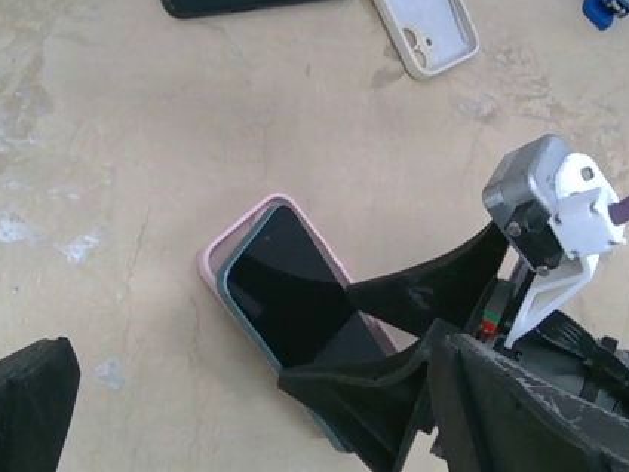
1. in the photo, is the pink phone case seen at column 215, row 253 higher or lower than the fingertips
The pink phone case seen at column 215, row 253 is higher in the photo.
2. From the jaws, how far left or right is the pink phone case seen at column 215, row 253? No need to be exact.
Estimate: 4 cm to the left.
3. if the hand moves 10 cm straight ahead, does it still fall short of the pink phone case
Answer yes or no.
Yes
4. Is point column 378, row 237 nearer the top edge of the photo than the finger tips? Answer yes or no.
Yes.
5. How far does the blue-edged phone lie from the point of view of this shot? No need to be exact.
It's about 38 cm away.
